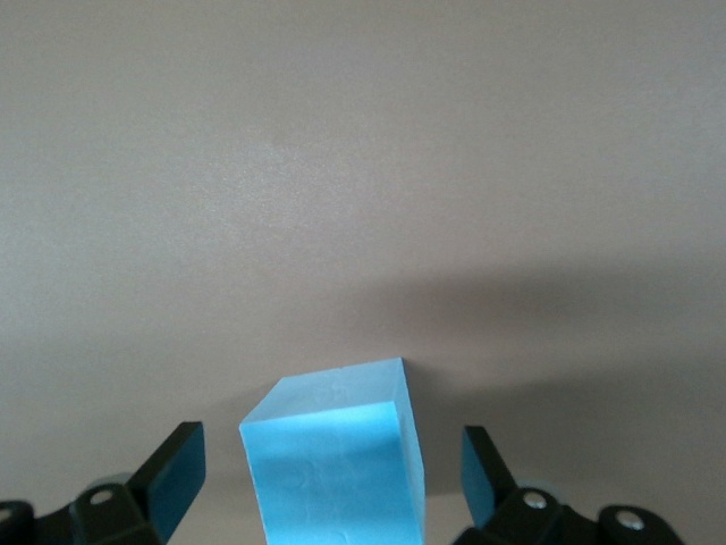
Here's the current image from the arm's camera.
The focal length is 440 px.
Straight-line range from the fingertips to the blue block at pixel (331, 442): 0.8 in.
